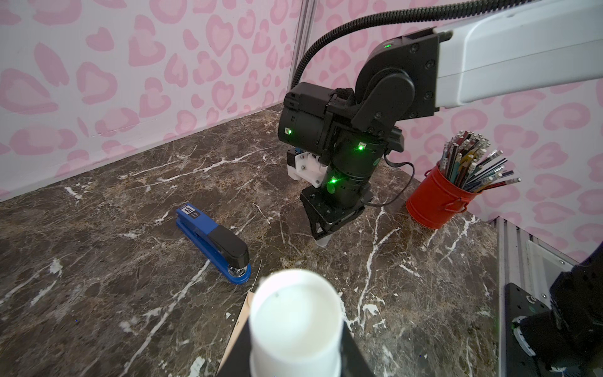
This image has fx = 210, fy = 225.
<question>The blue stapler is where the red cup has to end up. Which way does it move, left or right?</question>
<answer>Left</answer>
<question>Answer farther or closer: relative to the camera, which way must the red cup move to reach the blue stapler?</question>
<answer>Closer</answer>
